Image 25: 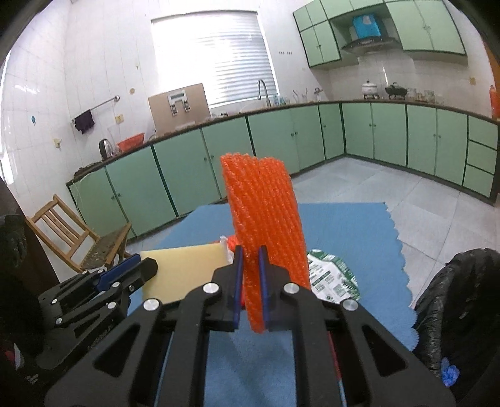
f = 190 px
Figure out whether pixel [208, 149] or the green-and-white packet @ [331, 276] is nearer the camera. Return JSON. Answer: {"value": "green-and-white packet @ [331, 276]"}
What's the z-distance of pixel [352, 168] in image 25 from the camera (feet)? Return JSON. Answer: {"value_ft": 6.2}
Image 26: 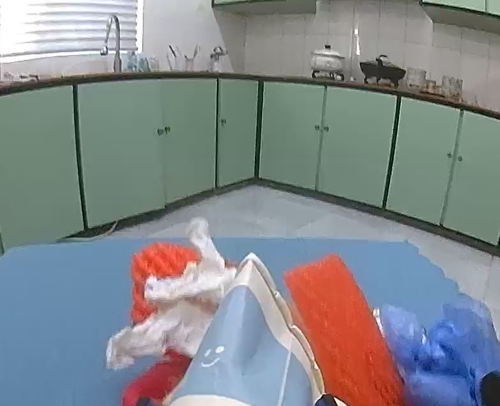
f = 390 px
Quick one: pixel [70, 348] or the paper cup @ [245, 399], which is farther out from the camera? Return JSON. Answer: {"value": "pixel [70, 348]"}
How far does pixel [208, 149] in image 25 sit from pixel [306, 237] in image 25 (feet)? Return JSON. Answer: {"value_ft": 4.5}
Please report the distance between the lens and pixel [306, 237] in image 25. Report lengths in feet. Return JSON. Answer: {"value_ft": 1.2}
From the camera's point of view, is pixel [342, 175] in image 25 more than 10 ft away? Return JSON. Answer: {"value": false}
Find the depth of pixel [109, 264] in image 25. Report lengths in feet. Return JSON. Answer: {"value_ft": 2.0}
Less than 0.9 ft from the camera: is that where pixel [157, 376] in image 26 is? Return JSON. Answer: {"value": true}
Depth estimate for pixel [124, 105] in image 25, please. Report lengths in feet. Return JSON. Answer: {"value_ft": 4.7}
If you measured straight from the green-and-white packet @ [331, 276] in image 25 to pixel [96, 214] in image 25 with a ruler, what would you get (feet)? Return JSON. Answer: {"value_ft": 5.7}
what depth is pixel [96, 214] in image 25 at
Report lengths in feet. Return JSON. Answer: {"value_ft": 4.0}
